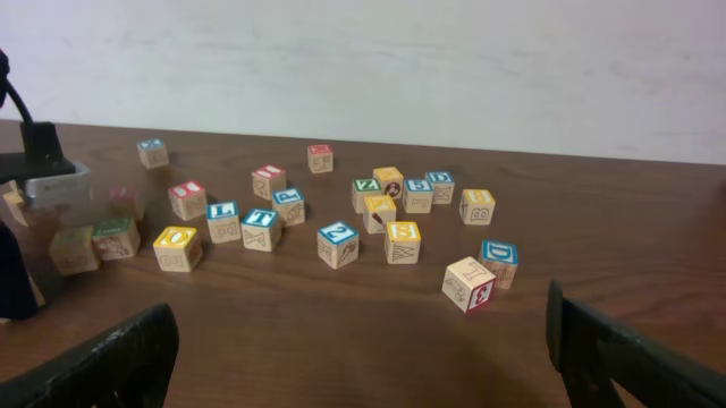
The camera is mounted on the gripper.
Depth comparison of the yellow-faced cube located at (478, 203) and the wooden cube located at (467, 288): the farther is the yellow-faced cube.
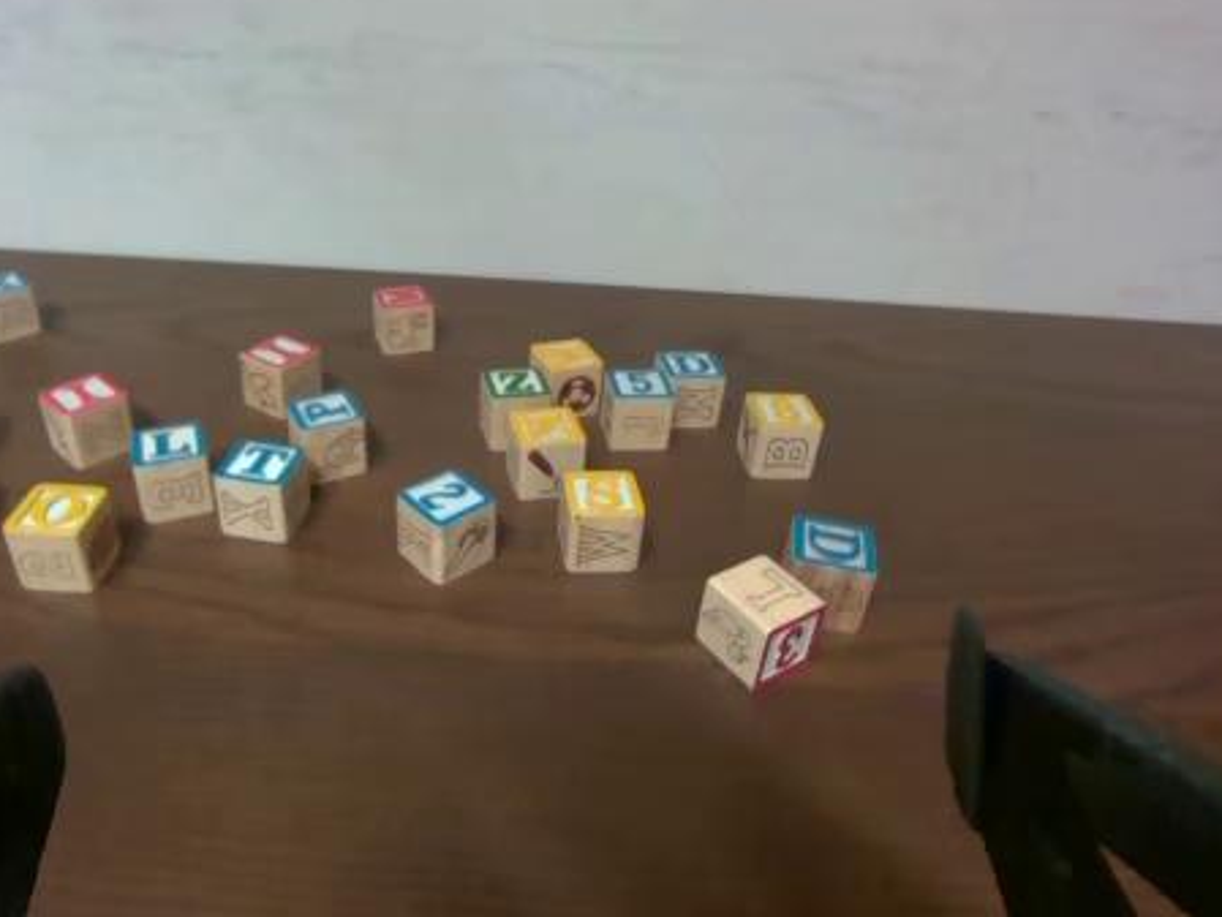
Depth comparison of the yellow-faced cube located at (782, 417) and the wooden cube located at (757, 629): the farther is the yellow-faced cube.
